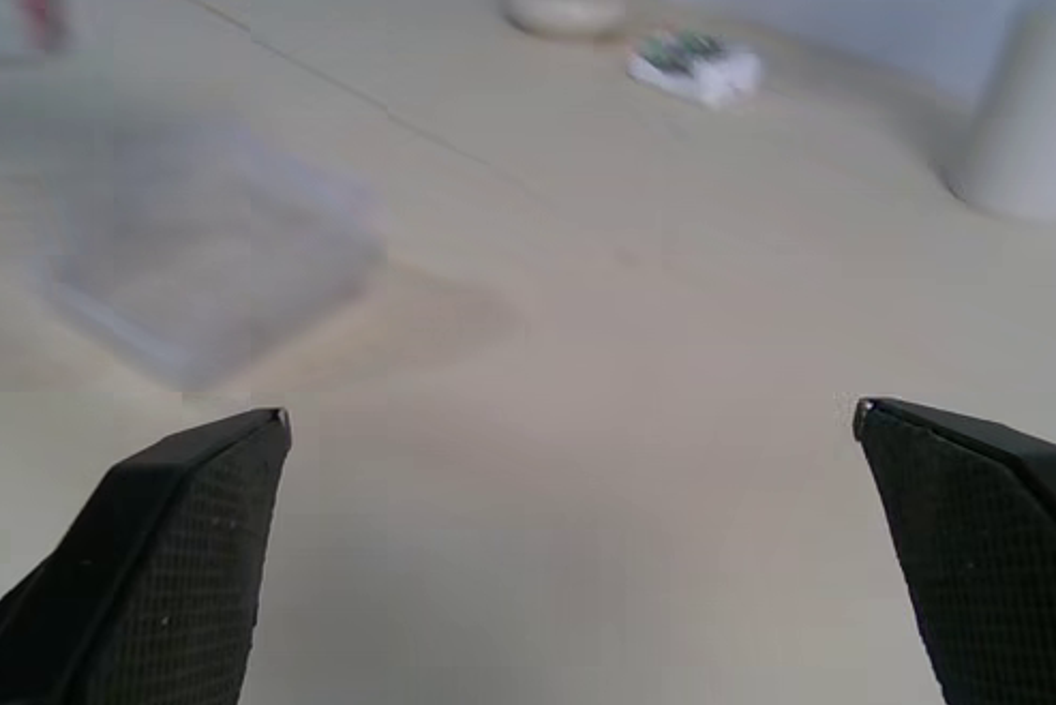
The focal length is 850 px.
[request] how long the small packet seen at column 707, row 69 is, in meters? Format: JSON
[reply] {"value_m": 0.093}
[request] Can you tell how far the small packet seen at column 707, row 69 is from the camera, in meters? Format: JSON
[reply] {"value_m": 0.586}
